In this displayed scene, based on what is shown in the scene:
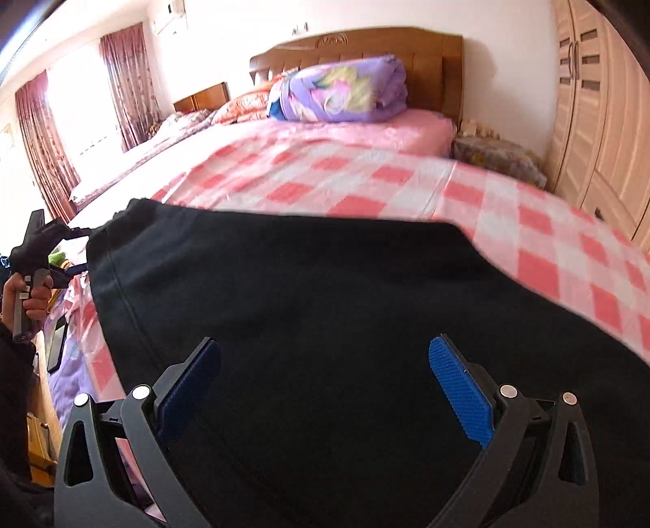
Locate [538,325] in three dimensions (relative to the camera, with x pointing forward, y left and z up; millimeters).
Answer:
(128, -152, -41)

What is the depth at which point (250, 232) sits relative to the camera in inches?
11.14

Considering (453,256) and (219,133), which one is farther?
(219,133)

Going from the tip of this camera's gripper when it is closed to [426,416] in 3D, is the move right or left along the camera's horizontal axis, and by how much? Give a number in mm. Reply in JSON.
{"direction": "right", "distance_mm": 59}

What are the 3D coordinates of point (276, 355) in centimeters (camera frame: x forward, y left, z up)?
(17.2, 3.7, -6.3)

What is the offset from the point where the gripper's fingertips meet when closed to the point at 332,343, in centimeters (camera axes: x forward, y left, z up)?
(4.3, -0.3, -1.7)

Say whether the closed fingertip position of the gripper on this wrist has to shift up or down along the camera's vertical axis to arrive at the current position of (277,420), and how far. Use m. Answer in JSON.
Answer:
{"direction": "down", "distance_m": 0.062}

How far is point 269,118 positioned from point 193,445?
5.419 ft

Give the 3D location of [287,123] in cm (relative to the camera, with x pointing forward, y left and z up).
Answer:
(116.9, 21.3, 77.9)

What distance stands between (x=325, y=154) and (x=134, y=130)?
13.501 feet

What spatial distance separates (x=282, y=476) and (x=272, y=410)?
0.05 m

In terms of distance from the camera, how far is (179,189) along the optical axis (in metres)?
0.46

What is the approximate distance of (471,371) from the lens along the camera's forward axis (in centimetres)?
7.7

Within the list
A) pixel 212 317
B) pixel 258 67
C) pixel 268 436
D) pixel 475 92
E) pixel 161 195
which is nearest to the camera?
pixel 268 436

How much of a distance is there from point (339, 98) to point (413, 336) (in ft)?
3.79

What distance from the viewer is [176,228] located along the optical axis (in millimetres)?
326

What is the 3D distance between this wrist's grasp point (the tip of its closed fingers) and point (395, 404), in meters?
0.06

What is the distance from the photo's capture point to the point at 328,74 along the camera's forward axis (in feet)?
3.15

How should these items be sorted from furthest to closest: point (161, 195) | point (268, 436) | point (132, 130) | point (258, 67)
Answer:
point (132, 130), point (258, 67), point (161, 195), point (268, 436)

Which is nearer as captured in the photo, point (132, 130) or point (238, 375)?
point (238, 375)

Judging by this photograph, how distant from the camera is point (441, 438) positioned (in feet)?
0.36

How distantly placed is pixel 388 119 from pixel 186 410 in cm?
130.4

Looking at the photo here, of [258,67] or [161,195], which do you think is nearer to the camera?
[161,195]

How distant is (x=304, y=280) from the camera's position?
0.713ft

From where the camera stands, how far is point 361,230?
0.24 metres

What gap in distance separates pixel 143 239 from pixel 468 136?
1.55 meters

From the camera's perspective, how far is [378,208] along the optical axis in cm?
30.2
